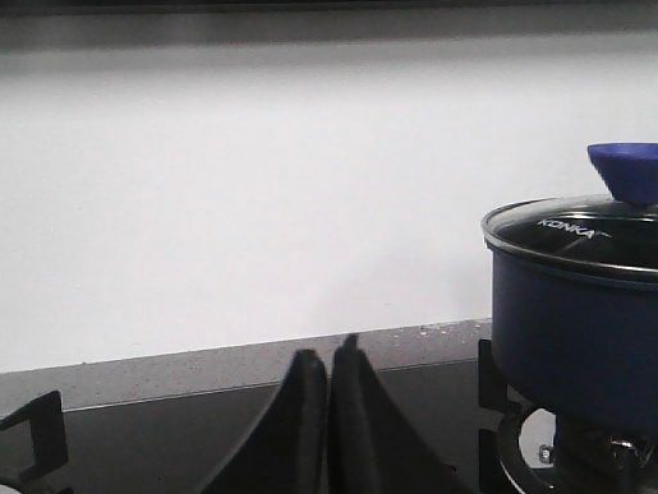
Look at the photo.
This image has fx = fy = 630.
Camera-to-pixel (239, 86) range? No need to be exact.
54 cm
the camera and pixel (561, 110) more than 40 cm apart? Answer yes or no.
yes
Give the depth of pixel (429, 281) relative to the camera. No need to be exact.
63 cm
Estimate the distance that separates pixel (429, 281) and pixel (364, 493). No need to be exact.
56 cm
